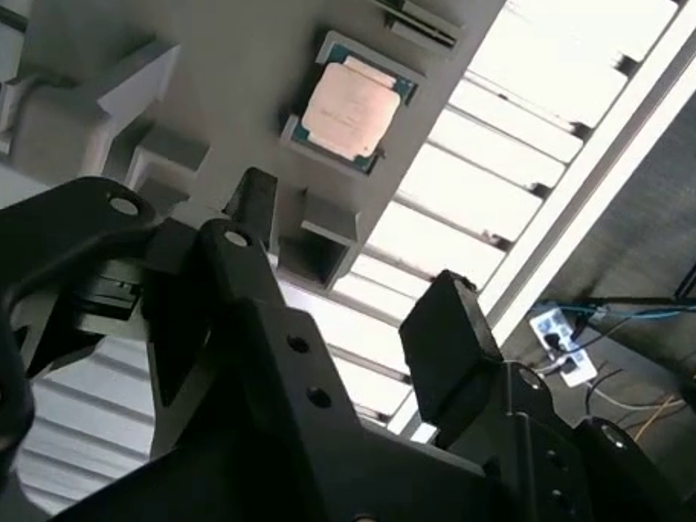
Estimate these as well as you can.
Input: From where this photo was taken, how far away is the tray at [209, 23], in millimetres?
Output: 310 mm
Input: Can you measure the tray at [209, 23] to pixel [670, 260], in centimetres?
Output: 128.7 cm
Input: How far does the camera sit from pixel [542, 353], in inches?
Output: 57.1 in
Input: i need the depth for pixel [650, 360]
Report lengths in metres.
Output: 1.424 m
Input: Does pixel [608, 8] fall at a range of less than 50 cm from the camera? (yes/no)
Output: Yes
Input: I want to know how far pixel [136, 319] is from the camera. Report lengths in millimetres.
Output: 104 mm
